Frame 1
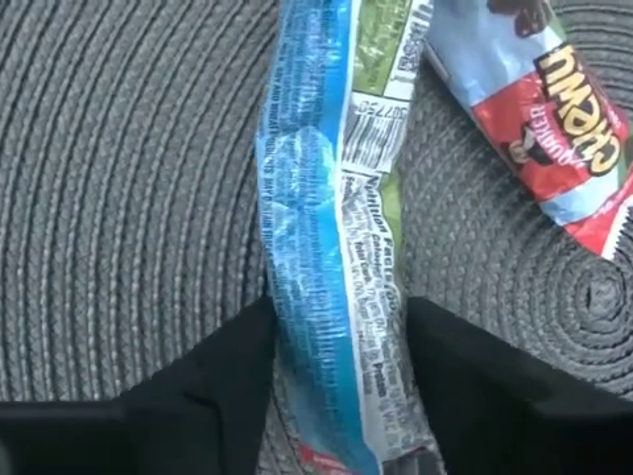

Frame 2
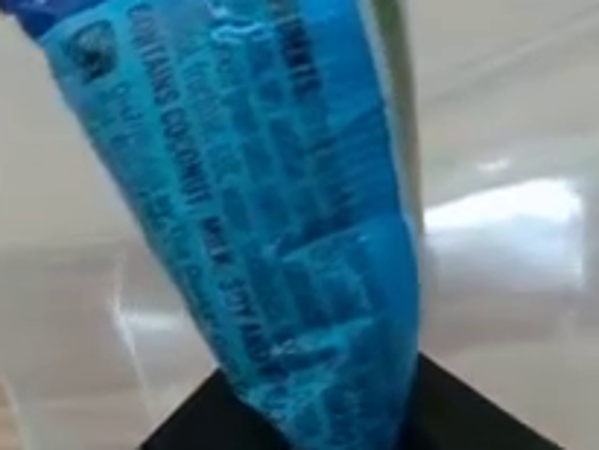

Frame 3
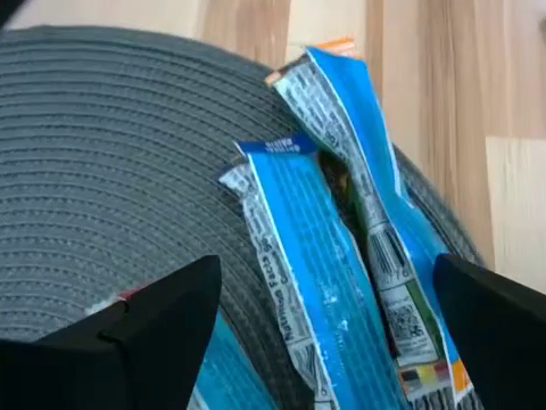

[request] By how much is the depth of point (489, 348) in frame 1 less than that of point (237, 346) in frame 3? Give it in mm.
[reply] 47 mm
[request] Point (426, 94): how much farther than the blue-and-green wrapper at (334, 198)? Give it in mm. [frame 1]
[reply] 37 mm
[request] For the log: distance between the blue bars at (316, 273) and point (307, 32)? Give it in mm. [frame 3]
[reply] 115 mm
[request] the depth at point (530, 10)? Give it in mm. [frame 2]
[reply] 203 mm
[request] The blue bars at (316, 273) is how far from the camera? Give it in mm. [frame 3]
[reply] 111 mm
